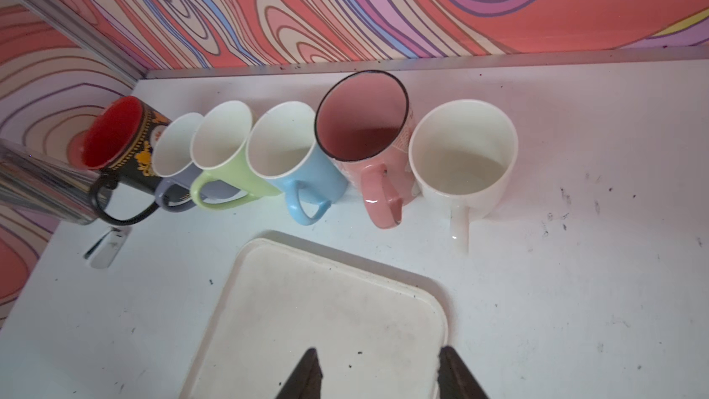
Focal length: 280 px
In which direction, right or left, would the green mug located at (223, 132) travel across the frame if it were brought toward the middle?
Answer: right
If the robot's leftward approach in the camera view was meant to end in line with the green mug located at (223, 132), which error did it make, overshot or stopped short?
Answer: stopped short
In a depth image where larger numbers mean farther from the camera, which would have the smaller value, the green mug located at (223, 132) or the white mug located at (462, 197)?
Answer: the white mug
If a depth image from this camera shows near things brighter, would the white mug located at (462, 197) appear brighter than the green mug located at (223, 132)?
Answer: yes
